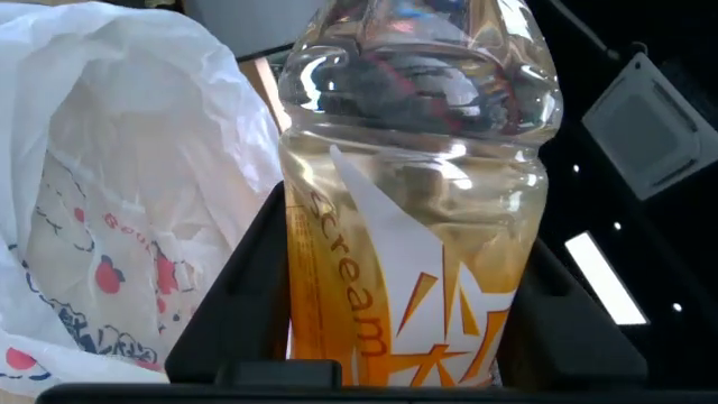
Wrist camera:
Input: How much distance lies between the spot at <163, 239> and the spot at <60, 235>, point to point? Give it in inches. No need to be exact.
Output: approx. 5 in
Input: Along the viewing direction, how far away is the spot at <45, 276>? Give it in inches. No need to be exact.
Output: approx. 9 in
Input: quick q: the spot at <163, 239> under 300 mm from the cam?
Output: no
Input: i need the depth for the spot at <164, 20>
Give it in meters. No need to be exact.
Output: approx. 0.29 m
